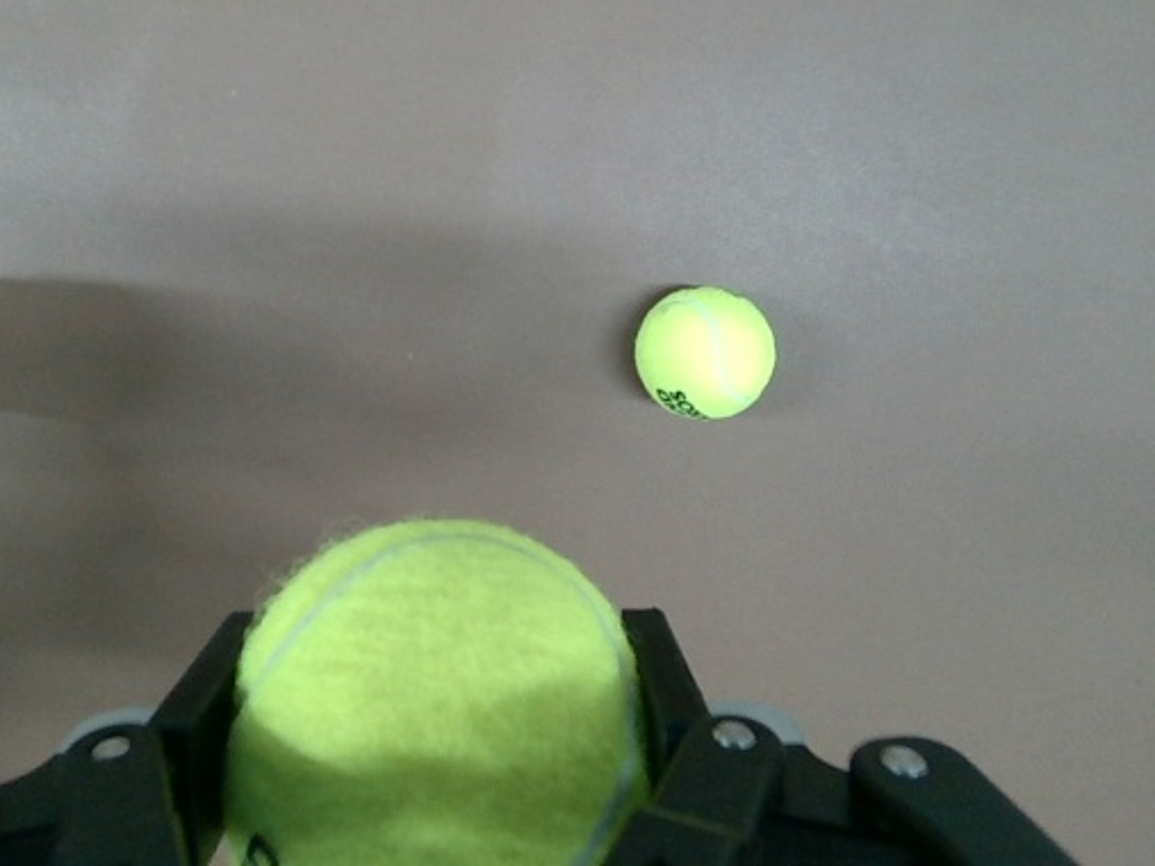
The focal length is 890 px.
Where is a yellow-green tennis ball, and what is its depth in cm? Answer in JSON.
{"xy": [440, 700], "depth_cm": 11.8}
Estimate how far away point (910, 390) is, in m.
0.465
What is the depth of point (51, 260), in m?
0.509
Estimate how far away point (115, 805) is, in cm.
9.5
